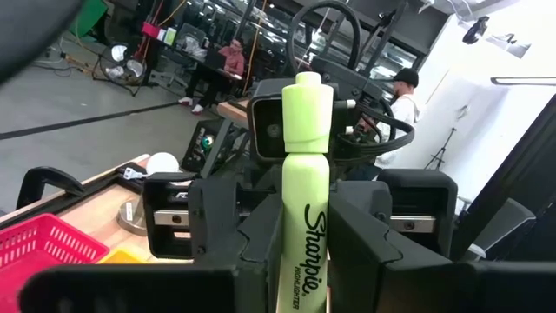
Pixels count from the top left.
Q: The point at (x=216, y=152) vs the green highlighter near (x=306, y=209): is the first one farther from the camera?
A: yes
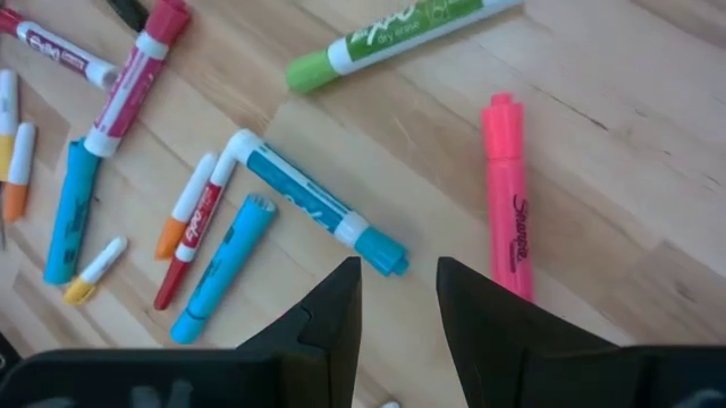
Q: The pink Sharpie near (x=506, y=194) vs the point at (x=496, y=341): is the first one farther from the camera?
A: yes
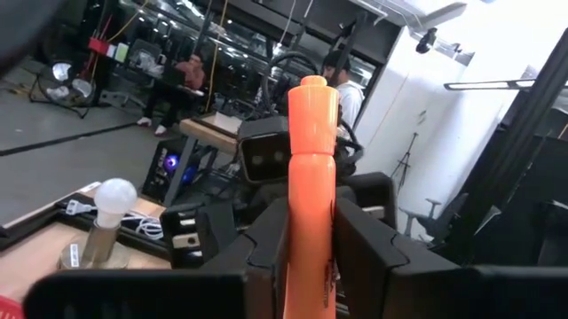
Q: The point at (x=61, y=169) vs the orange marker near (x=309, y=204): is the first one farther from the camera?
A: yes
